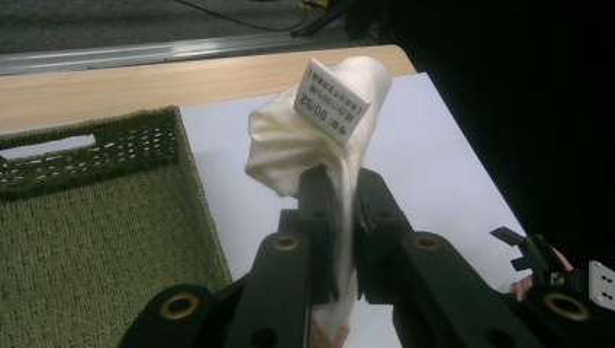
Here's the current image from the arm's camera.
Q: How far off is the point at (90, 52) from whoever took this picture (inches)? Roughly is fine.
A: 46in.
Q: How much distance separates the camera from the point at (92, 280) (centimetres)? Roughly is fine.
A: 35cm.
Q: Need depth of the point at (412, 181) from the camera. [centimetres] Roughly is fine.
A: 57cm.
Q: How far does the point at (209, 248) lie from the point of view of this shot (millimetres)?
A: 357mm.
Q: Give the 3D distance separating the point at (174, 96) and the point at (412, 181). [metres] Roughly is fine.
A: 0.43m.
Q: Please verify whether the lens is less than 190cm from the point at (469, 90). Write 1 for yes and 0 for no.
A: 1
